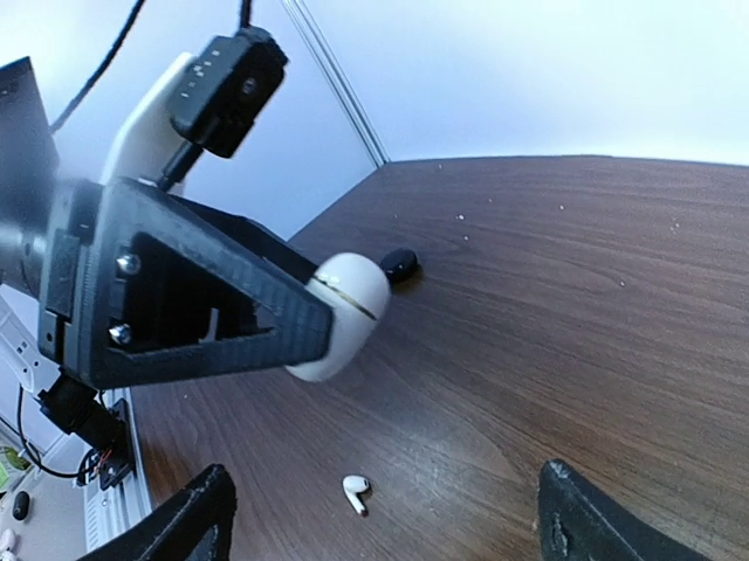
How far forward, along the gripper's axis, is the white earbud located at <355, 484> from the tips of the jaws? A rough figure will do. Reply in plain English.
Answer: The approach-axis offset between the TCP and the white earbud located at <355, 484> is 5 inches.
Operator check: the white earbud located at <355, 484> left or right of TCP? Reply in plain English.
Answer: To bring the tool in line with the white earbud located at <355, 484>, nudge it left.
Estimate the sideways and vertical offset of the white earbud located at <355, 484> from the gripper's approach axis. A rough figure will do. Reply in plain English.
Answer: In the gripper's frame, pointing the fingers straight at the white earbud located at <355, 484> calls for a shift of 1 inch to the left and 6 inches down.
